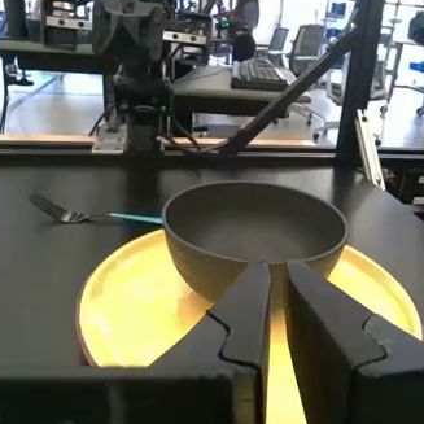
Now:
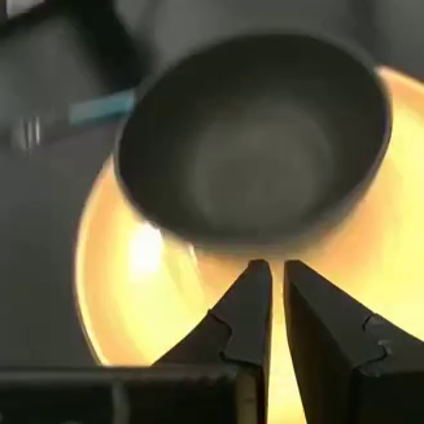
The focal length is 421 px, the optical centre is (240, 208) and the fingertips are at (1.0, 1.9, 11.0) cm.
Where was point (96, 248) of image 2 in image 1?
[98, 290]
